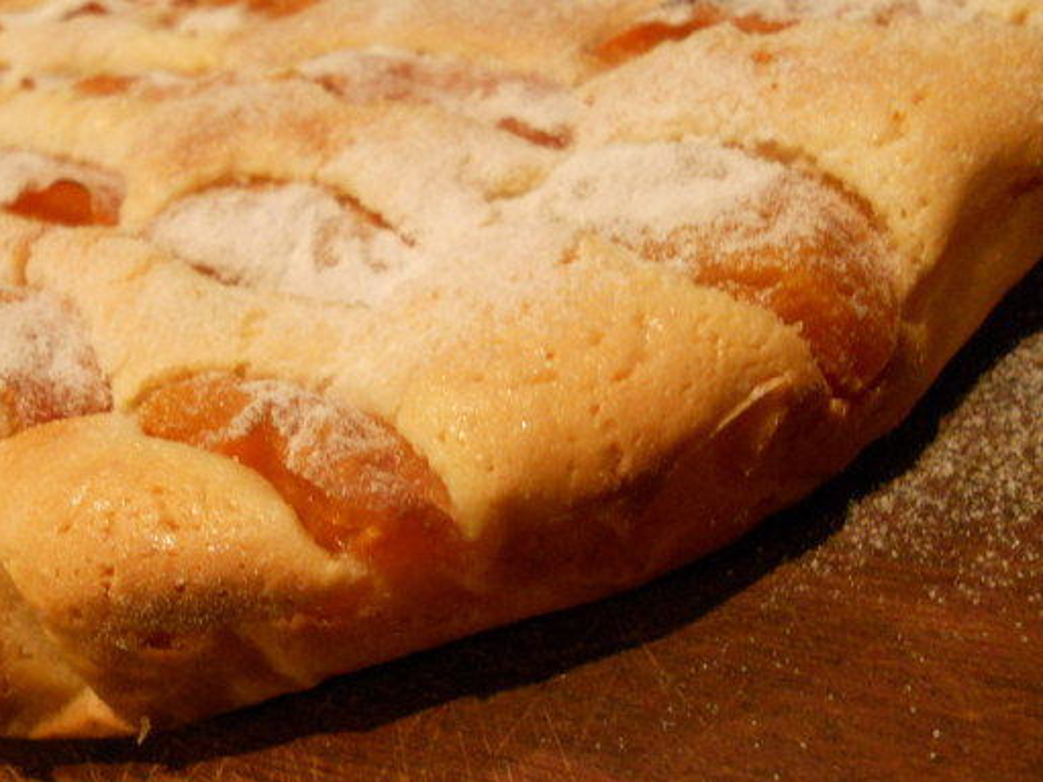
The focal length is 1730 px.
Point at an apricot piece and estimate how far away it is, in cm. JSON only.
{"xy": [746, 239], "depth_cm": 19.0}
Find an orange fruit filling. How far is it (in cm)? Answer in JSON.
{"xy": [319, 464], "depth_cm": 18.0}
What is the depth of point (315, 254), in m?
0.205
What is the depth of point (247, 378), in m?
0.191
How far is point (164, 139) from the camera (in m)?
0.227
